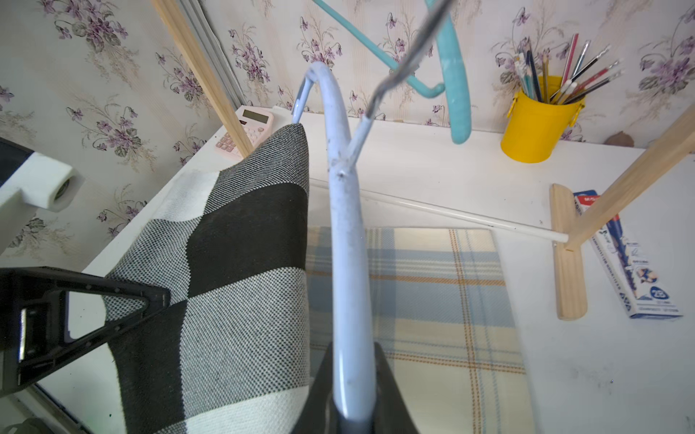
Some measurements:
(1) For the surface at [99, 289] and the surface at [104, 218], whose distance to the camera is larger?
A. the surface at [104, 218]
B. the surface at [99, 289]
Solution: A
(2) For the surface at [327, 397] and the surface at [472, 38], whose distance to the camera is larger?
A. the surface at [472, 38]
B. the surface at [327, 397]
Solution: A
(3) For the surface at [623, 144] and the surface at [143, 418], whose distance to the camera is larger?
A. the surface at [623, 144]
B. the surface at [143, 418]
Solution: A
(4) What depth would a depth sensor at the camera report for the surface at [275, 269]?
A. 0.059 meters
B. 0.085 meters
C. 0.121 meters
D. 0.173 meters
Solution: D
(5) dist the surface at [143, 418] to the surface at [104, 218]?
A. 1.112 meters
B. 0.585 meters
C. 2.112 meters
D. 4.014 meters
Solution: B
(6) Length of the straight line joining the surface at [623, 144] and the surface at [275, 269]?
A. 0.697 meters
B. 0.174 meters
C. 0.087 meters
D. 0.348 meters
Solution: A
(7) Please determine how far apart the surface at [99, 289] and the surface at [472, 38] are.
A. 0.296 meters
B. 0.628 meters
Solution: B
